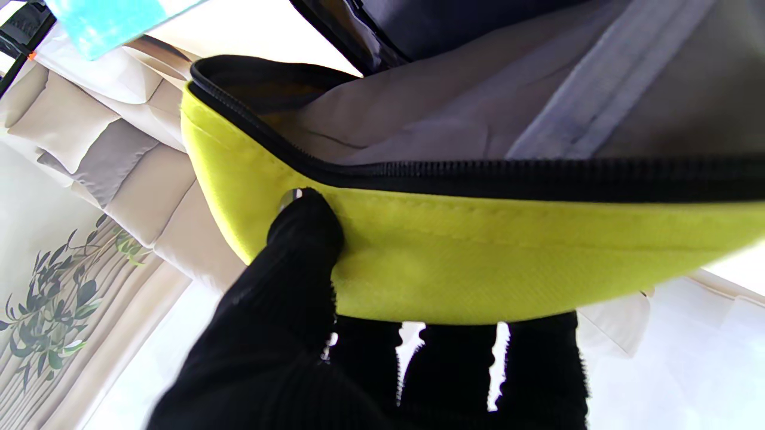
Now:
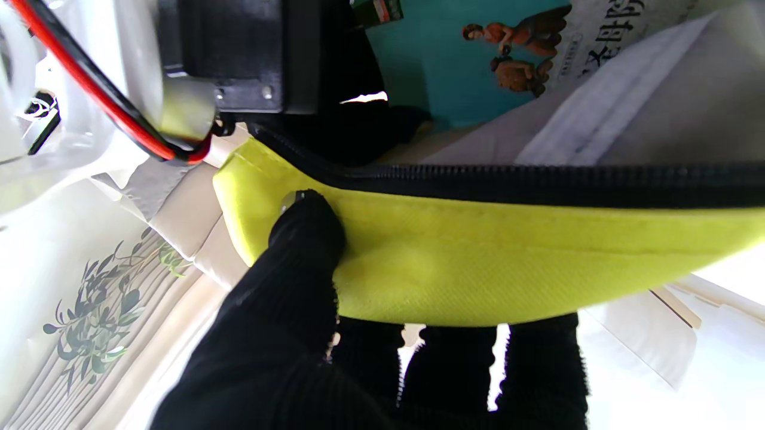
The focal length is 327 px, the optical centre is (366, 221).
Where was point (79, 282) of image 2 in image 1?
[30, 274]
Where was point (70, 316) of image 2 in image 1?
[22, 311]
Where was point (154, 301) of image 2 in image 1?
[112, 292]
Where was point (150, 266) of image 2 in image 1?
[107, 255]
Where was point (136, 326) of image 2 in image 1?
[94, 319]
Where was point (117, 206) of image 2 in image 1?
[68, 193]
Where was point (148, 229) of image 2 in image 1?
[103, 216]
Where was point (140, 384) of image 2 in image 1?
[101, 379]
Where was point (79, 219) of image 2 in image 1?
[26, 207]
